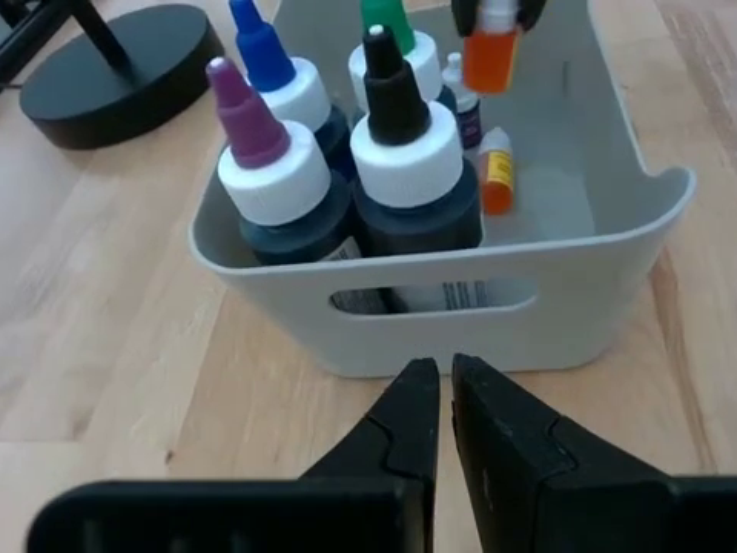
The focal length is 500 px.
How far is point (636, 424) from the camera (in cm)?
16.5
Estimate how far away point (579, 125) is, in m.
0.241
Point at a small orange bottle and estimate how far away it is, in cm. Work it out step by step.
Pixel: (490, 45)
Opposite edges: (464, 46), (516, 46)
Size in pixels = 516 - 464 = 52 px
Real size ≈ 1.7 cm
Distance from the camera = focal length × real size / size in pixels = 500 × 1.7 / 52 = 16.3 cm
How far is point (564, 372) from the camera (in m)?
0.181
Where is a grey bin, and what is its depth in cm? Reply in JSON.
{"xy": [565, 255], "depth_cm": 12.3}
